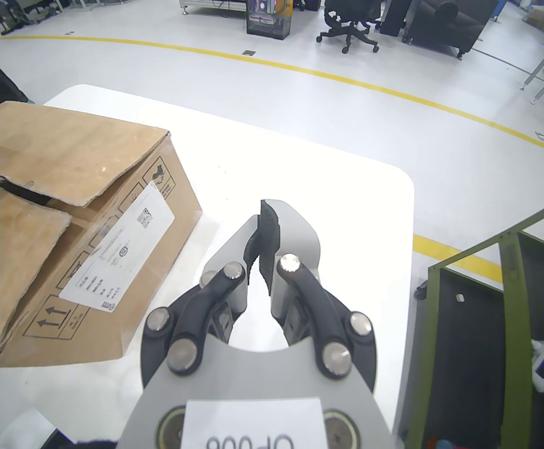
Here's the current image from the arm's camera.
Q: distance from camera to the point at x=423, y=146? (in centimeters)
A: 136.2 centimeters
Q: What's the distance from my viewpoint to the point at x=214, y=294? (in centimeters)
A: 7.5 centimeters
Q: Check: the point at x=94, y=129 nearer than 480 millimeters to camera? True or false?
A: true
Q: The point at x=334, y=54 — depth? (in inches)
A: 80.2 inches
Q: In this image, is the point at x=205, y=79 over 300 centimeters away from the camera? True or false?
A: false
